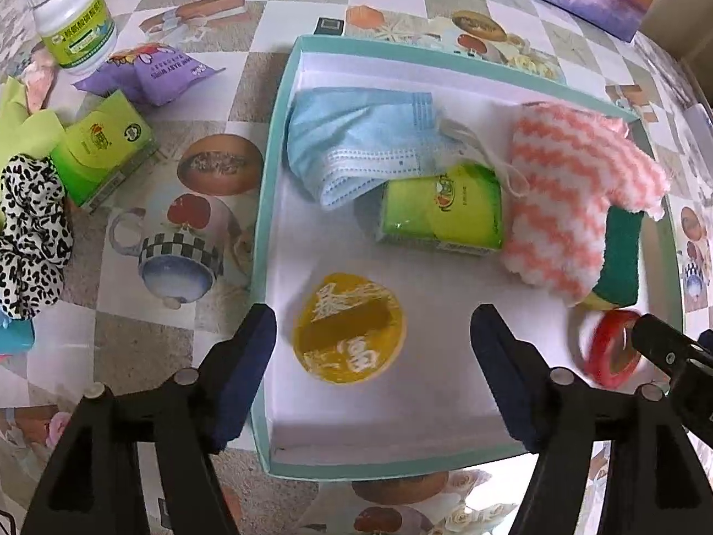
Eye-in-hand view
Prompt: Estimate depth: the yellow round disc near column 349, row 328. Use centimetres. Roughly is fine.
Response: Approximately 14 cm.

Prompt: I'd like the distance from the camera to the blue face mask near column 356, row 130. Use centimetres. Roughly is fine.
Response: The blue face mask near column 356, row 130 sits about 15 cm away.

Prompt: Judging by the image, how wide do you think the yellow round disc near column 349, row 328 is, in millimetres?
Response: Looks like 46 mm.

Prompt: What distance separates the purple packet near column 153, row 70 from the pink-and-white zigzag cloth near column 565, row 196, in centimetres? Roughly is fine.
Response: Roughly 23 cm.

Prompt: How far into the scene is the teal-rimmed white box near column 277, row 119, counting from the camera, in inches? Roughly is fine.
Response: 6 in or so.

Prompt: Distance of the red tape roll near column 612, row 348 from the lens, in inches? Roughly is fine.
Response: That's 6 in.

